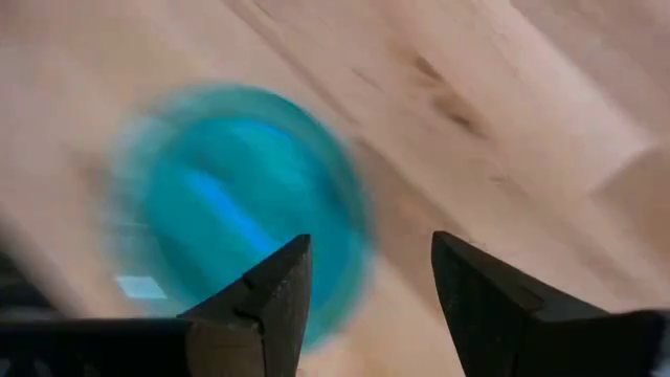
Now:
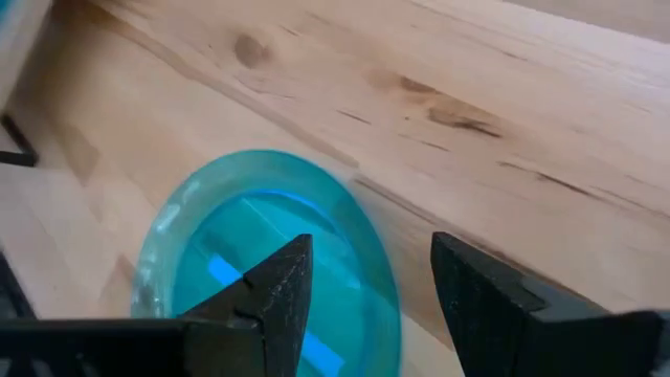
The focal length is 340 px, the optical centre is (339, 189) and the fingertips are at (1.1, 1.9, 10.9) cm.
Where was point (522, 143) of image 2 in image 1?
[498, 149]
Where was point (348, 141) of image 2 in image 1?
[356, 102]
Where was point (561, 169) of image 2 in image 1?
[518, 176]
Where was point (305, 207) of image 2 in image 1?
[303, 152]
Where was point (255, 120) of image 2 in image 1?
[262, 49]
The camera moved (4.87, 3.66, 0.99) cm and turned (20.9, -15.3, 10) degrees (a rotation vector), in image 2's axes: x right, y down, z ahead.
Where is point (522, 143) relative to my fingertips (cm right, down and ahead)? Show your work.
Match in image 1: (498, 149)
Lens distortion: small
Without the rotation = (498, 149) rotated by (-20.9, 15.3, -10) degrees = (630, 237)
Parallax in x = 630 - 522 = 108 px
Pixels from centre = 630 - 339 = 291 px
Depth = (focal length * move right - pixels from centre * move ahead) / parallax = (340 * 4.87 - 291 * 0.99) / 108 = (1655.8 - 288.09) / 108 = 1367.71 / 108 = 12.7 cm
Right of the camera = (x - centre x) * depth / focal length = (522 - 339) * 12.7 / 340 = 6.8 cm
Down from the camera = (y - centre y) * depth / focal length = (143 - 189) * 12.7 / 340 = -1.7 cm
From the fingertips = (right, down, depth) - fingertips = (6.8, -1.7, 12.7) - (1.1, 1.9, 10.9) = (5.7, -3.6, 1.8) cm
Would the fingertips close on that exact spot? no
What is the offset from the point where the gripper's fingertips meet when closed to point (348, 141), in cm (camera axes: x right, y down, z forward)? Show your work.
Match in image 1: (356, 102)
Lens distortion: small
Without the rotation = (356, 102) rotated by (-20.9, 15.3, -10) degrees = (444, 217)
Parallax in x = 444 - 348 = 96 px
Pixels from centre = 444 - 339 = 105 px
Depth = (focal length * move right - pixels from centre * move ahead) / parallax = (340 * 4.87 - 105 * 0.99) / 96 = (1655.8 - 103.95) / 96 = 1551.85 / 96 = 16.2 cm
Right of the camera = (x - centre x) * depth / focal length = (348 - 339) * 16.2 / 340 = 0.4 cm
Down from the camera = (y - centre y) * depth / focal length = (141 - 189) * 16.2 / 340 = -2.3 cm
From the fingertips = (right, down, depth) - fingertips = (0.4, -2.3, 16.2) - (1.1, 1.9, 10.9) = (-0.7, -4.2, 5.3) cm
Would the fingertips close on that exact spot? no
